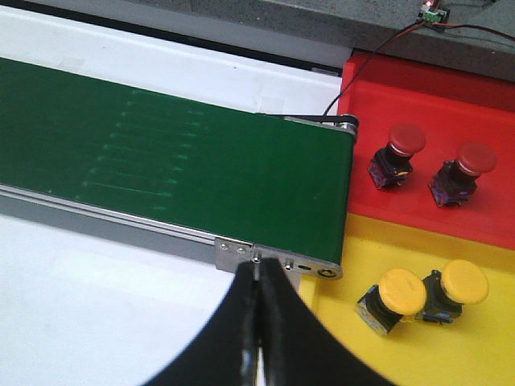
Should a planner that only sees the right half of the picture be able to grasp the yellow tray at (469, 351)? yes
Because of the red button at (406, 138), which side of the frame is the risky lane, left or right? right
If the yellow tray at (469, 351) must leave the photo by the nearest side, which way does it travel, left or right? right
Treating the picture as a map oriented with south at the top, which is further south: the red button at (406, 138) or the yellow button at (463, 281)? the red button
